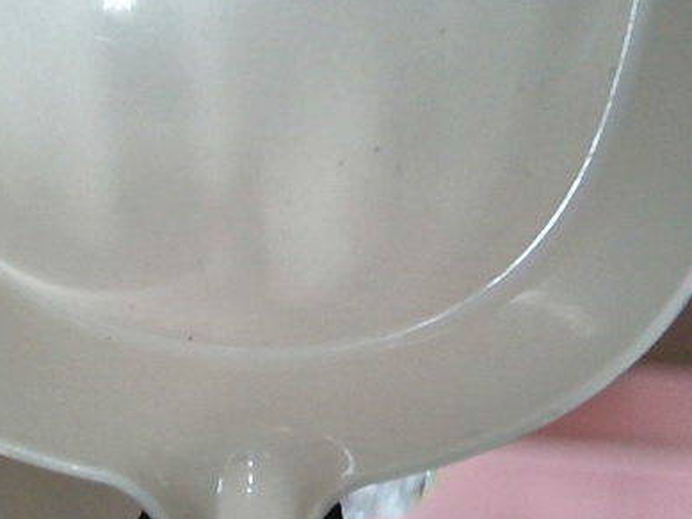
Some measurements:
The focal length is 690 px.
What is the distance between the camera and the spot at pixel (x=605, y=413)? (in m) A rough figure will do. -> 0.36 m
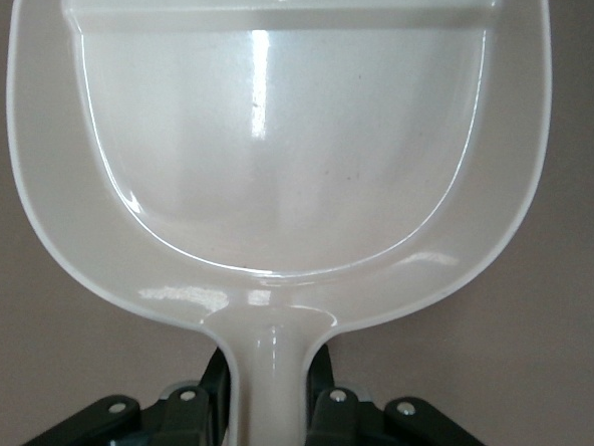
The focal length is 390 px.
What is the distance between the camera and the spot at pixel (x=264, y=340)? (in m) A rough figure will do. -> 0.15 m
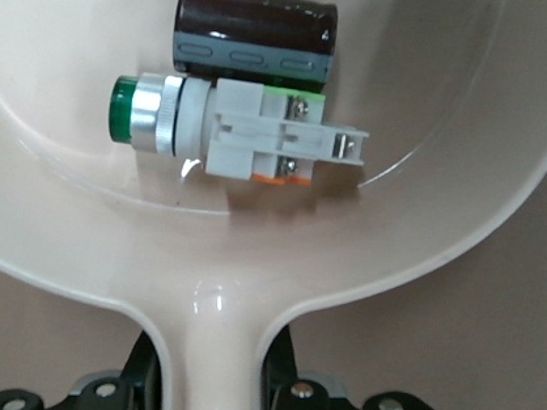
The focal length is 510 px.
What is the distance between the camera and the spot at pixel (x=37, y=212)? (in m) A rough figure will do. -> 0.17 m
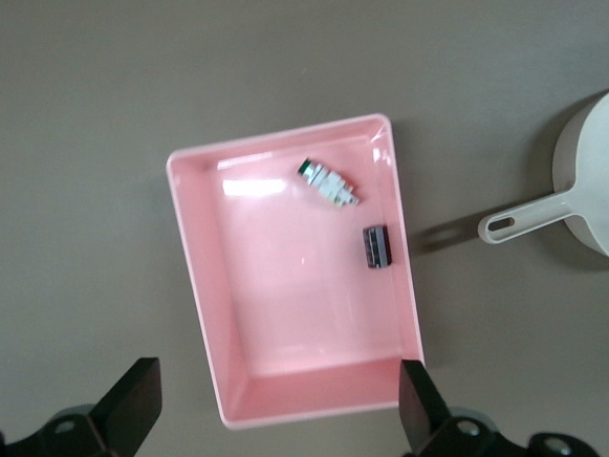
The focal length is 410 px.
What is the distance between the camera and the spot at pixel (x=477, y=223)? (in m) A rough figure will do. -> 0.53 m
